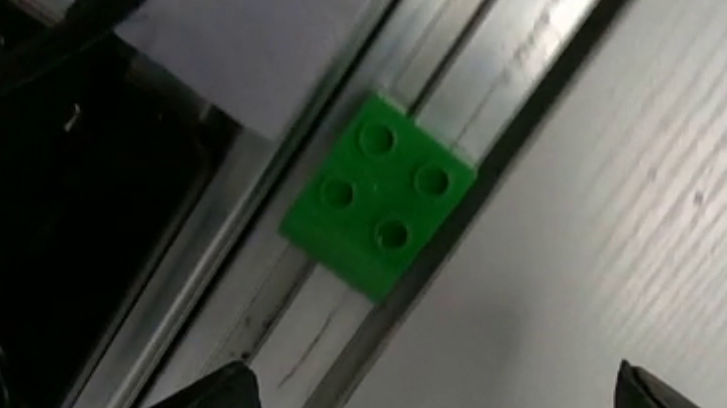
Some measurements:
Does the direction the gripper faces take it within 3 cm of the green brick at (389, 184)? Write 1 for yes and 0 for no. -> 1
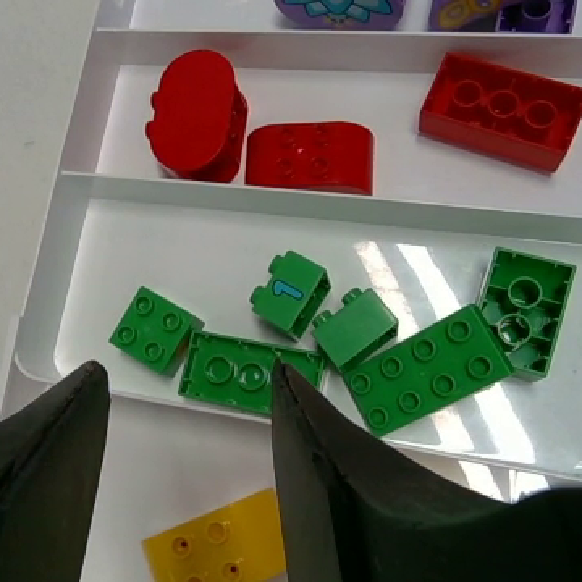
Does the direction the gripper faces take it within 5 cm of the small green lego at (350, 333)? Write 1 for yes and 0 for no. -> 0
